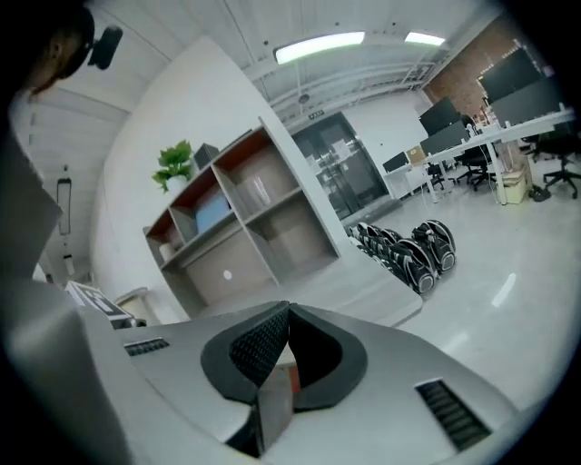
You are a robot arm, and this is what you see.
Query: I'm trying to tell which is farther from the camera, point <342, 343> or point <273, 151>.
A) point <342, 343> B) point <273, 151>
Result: B) point <273, 151>
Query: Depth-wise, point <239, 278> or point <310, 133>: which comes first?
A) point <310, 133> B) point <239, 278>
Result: B) point <239, 278>
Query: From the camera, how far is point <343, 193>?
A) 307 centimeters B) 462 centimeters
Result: A) 307 centimeters
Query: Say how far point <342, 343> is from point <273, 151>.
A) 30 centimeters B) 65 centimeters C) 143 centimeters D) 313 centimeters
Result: B) 65 centimeters
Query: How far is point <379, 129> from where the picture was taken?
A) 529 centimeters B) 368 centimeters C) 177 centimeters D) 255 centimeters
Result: D) 255 centimeters
